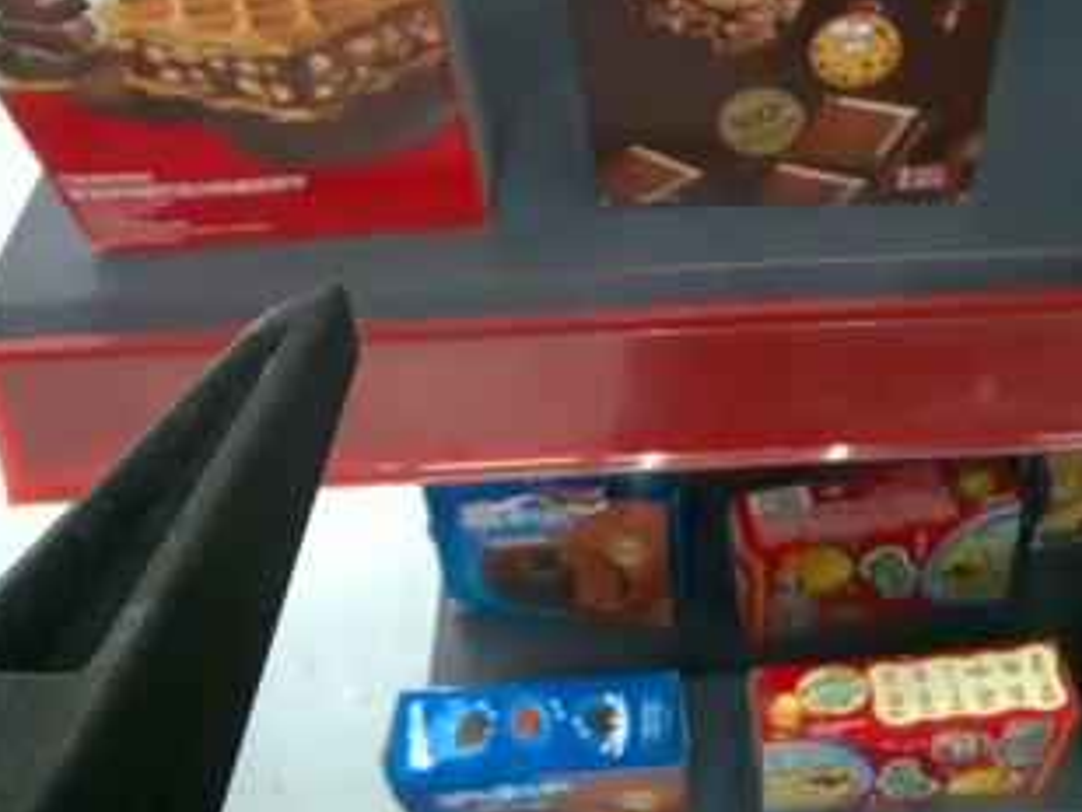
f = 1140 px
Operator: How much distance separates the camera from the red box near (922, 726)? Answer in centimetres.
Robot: 54.6 centimetres.
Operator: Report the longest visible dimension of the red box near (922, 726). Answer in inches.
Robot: 6.1 inches.
